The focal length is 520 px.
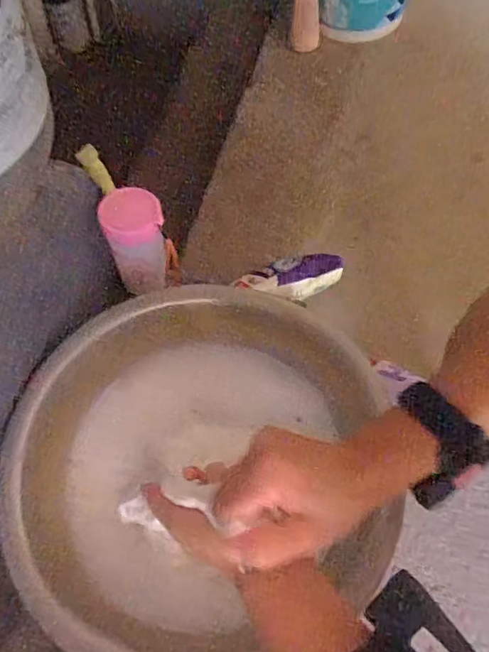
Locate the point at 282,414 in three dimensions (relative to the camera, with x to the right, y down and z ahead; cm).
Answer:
(4.6, 10.7, 62.5)

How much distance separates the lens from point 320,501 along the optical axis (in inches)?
12.78

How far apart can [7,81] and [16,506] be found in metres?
0.393

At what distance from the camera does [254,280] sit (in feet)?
3.108

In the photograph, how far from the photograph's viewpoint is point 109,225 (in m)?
0.614

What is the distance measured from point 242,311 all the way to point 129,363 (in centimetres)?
14.6

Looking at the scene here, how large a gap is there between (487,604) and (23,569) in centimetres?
66.3

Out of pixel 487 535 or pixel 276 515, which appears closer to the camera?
pixel 276 515

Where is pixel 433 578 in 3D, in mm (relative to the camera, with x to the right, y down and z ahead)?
(290, 388, 795)

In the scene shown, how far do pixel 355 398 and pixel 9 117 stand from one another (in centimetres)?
45.5

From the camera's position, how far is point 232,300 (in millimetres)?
609

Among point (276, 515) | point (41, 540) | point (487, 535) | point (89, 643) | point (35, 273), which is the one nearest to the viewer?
point (276, 515)

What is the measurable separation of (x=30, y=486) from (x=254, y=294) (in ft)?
1.043

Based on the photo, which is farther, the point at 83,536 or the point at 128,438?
the point at 128,438

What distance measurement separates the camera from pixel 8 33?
40.4 centimetres

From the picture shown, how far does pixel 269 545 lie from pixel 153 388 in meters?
0.329

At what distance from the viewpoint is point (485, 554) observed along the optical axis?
2.630 feet

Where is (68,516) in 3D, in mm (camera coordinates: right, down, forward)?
(-182, 198, 537)

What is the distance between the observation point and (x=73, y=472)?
0.560 meters

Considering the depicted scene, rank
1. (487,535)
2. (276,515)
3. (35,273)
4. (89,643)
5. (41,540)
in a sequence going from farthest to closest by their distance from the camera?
(487,535) → (35,273) → (41,540) → (89,643) → (276,515)

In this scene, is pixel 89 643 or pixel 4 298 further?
pixel 4 298

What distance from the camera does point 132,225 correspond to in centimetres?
61.3

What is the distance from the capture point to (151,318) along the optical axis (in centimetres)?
61.1
